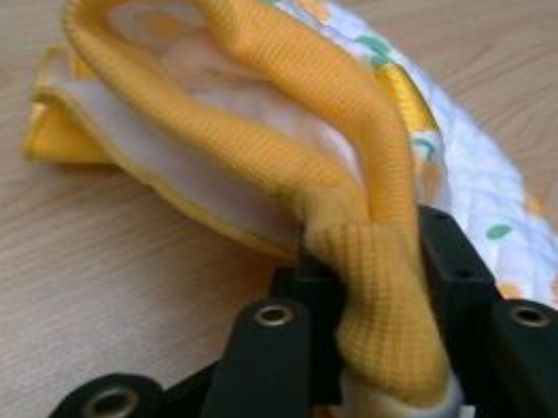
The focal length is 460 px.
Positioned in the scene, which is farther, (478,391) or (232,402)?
(478,391)

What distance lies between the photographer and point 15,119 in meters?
0.196

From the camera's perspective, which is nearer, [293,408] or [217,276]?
[293,408]

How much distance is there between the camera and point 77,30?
99mm

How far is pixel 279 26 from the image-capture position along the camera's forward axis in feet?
0.319

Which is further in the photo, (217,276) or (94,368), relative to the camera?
(217,276)

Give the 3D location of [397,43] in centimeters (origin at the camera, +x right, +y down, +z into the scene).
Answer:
(6.8, -9.4, 25.7)

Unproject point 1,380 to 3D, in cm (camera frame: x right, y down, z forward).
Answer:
(-8.1, 5.0, 14.2)

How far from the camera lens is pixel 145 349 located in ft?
0.495

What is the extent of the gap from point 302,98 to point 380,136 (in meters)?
0.019

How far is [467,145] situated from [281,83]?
8.8 cm

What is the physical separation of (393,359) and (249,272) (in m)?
0.105

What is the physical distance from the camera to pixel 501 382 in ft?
0.225

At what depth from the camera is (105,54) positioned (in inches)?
3.91

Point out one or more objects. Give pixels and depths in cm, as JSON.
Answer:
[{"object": "yellow ribbed collar", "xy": [325, 143], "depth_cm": 9.8}]

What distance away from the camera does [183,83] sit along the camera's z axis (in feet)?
0.353

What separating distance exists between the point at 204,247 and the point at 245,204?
0.231ft

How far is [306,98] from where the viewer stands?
98 mm
